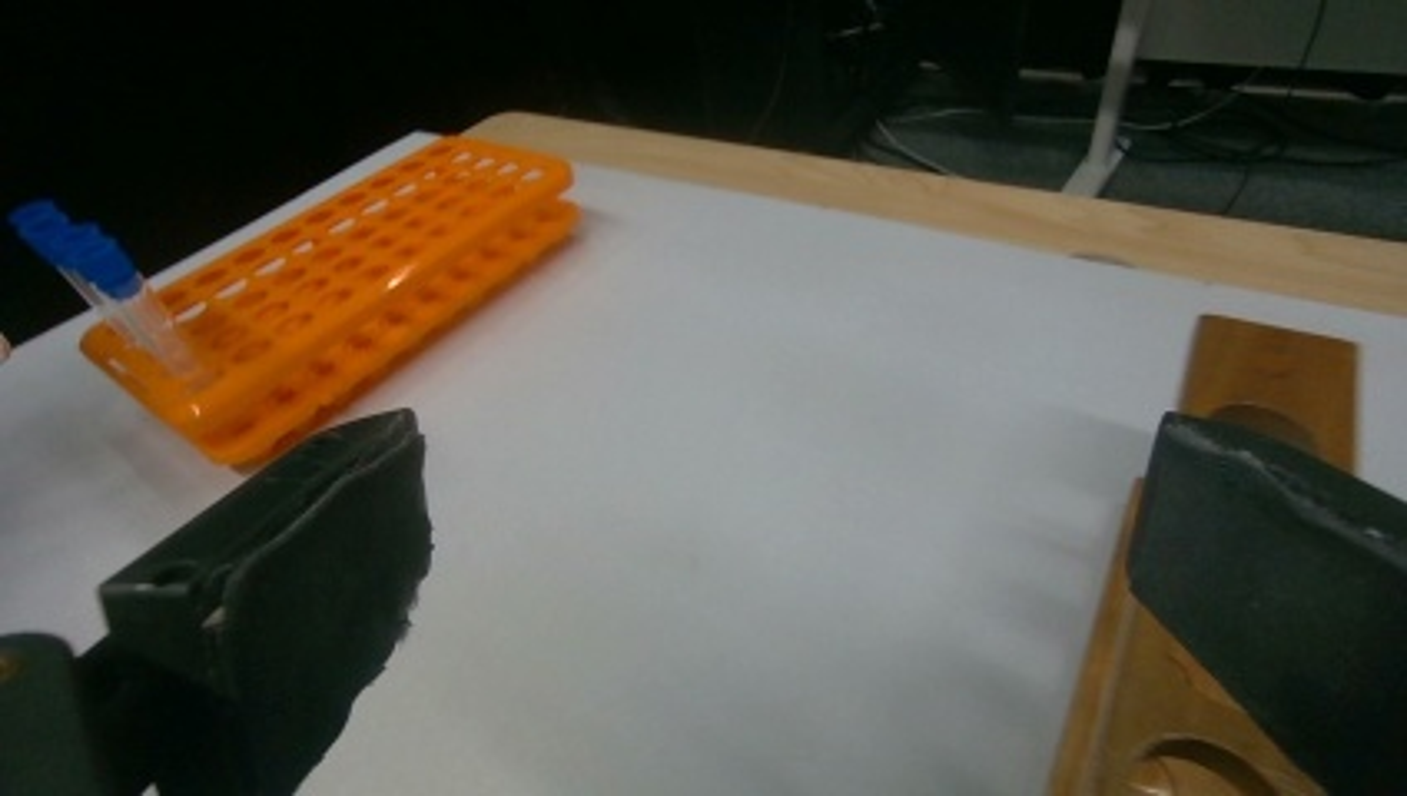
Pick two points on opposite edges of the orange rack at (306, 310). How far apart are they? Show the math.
Actual size ≈ 23.6 cm
Opposite edges: (150, 409), (570, 175)
Size in the image = √((570 − 150)² + (409 − 175)²) = 481 px
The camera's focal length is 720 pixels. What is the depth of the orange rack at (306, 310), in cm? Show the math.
Distance = focal length × actual size / size in the image = 720 × 23.6 / 481 = 35.3 cm
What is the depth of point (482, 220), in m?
0.390
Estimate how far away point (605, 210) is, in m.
0.471
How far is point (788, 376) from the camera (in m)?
0.331
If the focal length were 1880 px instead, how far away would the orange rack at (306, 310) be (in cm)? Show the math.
Distance = focal length × actual size / size in the image = 1880 × 23.6 / 481 = 92.2 cm
